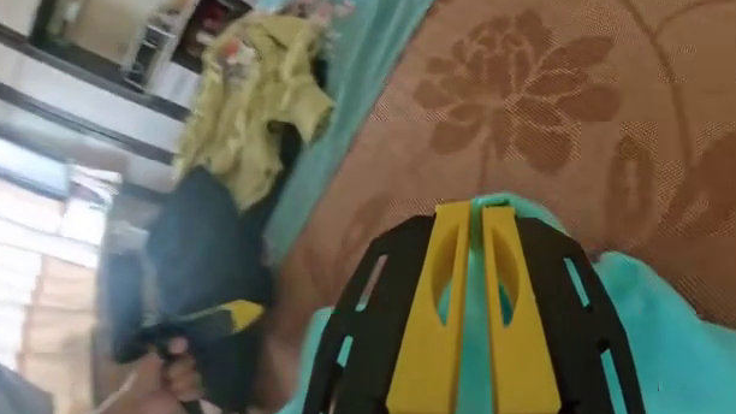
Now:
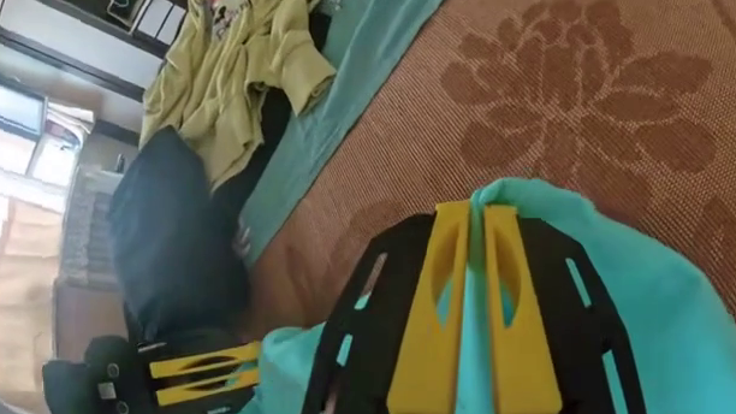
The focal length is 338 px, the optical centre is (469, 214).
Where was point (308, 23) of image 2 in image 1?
[310, 68]
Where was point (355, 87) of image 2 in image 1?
[351, 112]
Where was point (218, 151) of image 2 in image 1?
[243, 180]
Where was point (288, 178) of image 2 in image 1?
[303, 194]
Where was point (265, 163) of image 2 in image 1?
[283, 185]
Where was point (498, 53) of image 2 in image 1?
[453, 67]
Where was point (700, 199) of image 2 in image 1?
[612, 141]
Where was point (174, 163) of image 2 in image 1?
[205, 193]
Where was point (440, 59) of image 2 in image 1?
[412, 80]
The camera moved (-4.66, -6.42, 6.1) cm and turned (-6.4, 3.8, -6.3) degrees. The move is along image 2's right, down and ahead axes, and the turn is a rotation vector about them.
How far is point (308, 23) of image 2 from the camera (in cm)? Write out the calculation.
In image 1: (310, 68)
Lens distortion: too large to triangulate
Estimated depth: about 39.2 cm
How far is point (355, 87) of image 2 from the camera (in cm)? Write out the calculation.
In image 1: (351, 112)
Lens distortion: too large to triangulate
Estimated depth: about 34.9 cm
